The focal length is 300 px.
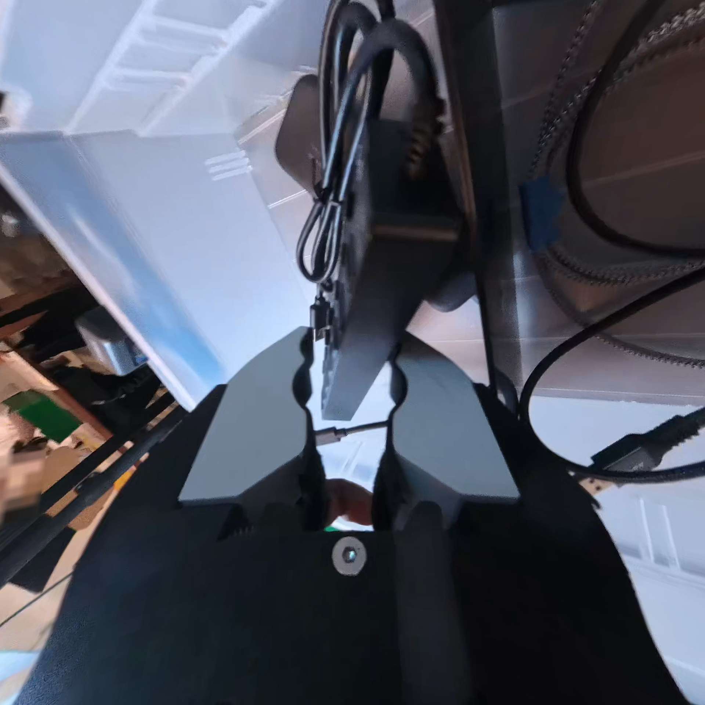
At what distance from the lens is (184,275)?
0.149 meters

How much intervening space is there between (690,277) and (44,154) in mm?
240

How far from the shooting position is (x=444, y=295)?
140mm

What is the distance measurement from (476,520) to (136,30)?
0.478 feet

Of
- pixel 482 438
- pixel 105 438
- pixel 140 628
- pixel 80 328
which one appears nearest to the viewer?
pixel 140 628

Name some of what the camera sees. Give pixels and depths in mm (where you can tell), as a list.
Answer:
- dark grey hub (385, 267): 72 mm
- braided cable (611, 278)
- silver plug (330, 434): 201 mm
- thin black cable (324, 236)

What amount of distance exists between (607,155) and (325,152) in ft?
0.320

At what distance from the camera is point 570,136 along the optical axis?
0.336 feet

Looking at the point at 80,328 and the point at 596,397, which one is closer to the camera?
the point at 596,397

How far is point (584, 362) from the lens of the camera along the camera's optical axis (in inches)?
5.85

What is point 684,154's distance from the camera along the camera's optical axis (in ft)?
0.309

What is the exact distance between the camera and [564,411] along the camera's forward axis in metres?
0.167

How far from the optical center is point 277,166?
16.4cm

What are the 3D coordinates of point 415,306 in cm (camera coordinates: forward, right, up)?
(8.5, 1.8, 1.3)

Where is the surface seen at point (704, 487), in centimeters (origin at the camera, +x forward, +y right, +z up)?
(11.3, 13.4, -5.2)

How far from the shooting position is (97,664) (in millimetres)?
39

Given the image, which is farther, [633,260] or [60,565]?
[60,565]

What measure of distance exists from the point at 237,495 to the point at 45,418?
1.794 m
